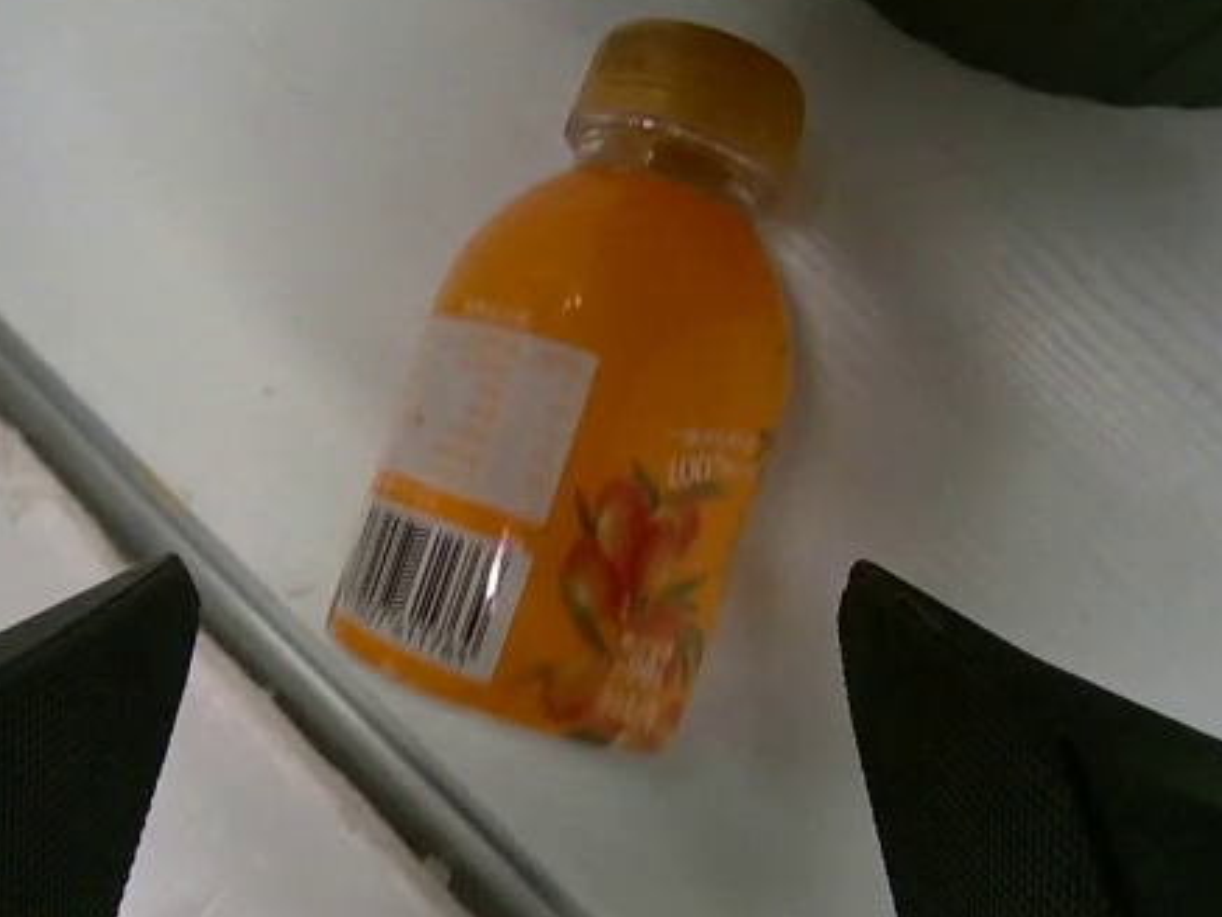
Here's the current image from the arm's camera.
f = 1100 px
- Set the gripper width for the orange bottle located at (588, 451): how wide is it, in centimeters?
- 6.0 centimeters.
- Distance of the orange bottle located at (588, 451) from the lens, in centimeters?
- 16.1 centimeters.
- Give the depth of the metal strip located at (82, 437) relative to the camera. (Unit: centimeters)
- 26.6 centimeters.
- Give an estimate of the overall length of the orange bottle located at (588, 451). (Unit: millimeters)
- 117 millimeters.
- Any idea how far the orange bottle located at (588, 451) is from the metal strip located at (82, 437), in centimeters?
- 16.0 centimeters.
